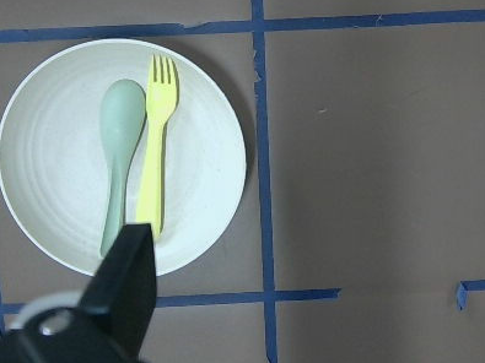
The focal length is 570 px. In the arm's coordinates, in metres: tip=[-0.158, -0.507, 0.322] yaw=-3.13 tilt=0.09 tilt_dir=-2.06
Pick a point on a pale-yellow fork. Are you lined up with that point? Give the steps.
Pale-yellow fork: pixel (152, 162)
Where the gripper would land: (289, 96)
Gap right in the image ≈ -0.114 m
Gap up in the image ≈ -0.052 m
Image right, in the arm's axes = (cos(yaw), sin(yaw)) = (cos(-3.13), sin(-3.13)) = (-1.000, -0.012)
Image up, in the arm's axes = (-sin(yaw), cos(yaw)) = (0.012, -1.000)
Move = gap right × image right + gap up × image up = -0.114 × (-1.000, -0.012) + (-0.052) × (0.012, -1.000) = (0.113, 0.053) m
New position = tip + move = (-0.158, -0.507) + (0.113, 0.053) = (-0.045, -0.454) m
Length of the move = √(0.113² + 0.053²) = 0.125 m
Lined up (within 0.02 m)? 0.125 ≥ 0.02, so no
